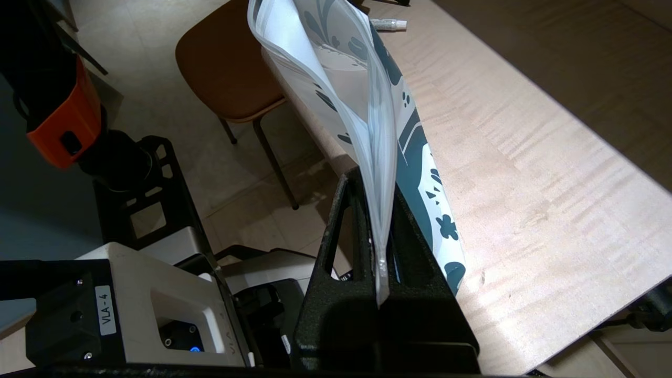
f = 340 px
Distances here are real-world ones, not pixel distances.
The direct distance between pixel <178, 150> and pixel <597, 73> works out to 1457 mm.
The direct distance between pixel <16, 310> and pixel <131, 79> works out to 1142 mm.
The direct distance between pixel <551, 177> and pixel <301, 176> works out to 1032 mm.
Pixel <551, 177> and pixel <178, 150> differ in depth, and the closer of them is pixel <551, 177>.
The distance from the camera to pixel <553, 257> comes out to 273 mm.
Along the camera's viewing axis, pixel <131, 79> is 1703 mm out.
